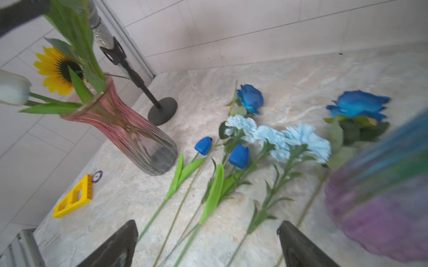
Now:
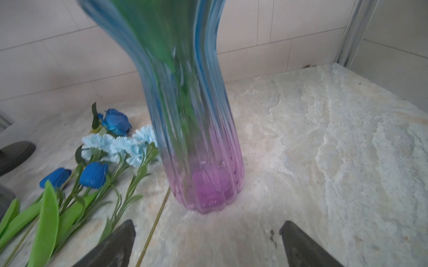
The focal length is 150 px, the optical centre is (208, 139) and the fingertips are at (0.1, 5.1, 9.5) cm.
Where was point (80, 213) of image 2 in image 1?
[230, 186]
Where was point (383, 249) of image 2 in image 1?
out of view
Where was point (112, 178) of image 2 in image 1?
[252, 162]
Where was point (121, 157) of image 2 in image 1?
[264, 146]
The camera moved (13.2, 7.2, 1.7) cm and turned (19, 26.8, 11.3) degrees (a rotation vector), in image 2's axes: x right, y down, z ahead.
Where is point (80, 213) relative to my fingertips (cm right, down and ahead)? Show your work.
Same point in image 1: (230, 186)
Lens distortion: small
Without the rotation = (230, 186) rotated by (-19, -26.8, -11.3) degrees = (172, 254)
Parallax in x = 172 - 80 = 92 px
Pixels from centre = 172 - 208 = -36 px
Depth = (focal length · move right - pixels from centre · move ahead) / parallax = (150 · 13.2 - (-36) · 1.7) / 92 = (1980 - (-61.2)) / 92 = 2041.2 / 92 = 22.2 cm
Right of the camera ≈ -19.0 cm
Down from the camera ≈ 10.2 cm
From the fingertips = (right, down, depth) - fingertips = (-19.0, 10.2, 22.2) - (0.1, 5.1, 9.5) = (-19.1, 5.1, 12.7) cm
Is that point where the fingertips would close? no
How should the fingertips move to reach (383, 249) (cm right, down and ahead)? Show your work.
Same point in image 1: out of view, so can't triangulate
Estimated depth ≈ 14.7 cm
Right of the camera ≈ 17.3 cm
Down from the camera ≈ 10.2 cm
From the fingertips = (right, down, depth) - fingertips = (17.3, 10.2, 14.7) - (0.1, 5.1, 9.5) = (17.2, 5.1, 5.2) cm
Is that point where the fingertips would close? no
